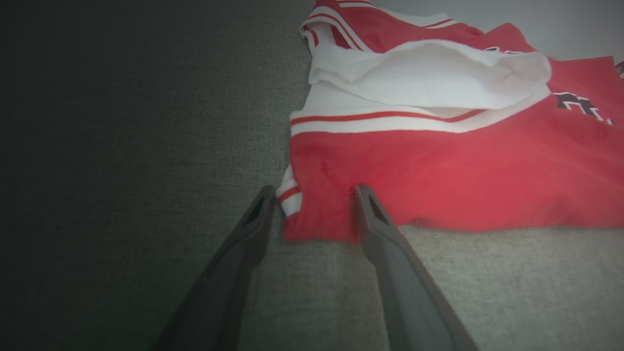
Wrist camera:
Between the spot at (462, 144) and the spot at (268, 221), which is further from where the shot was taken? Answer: The spot at (462, 144)
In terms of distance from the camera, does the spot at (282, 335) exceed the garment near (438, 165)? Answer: Nope
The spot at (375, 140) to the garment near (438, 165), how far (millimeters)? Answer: 35 mm
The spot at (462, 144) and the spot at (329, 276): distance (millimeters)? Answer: 95 mm
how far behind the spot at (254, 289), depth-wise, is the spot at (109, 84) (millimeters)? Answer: 34 mm
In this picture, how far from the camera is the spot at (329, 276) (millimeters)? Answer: 98 mm
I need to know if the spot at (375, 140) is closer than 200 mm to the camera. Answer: Yep
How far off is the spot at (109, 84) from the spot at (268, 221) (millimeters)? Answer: 121 mm
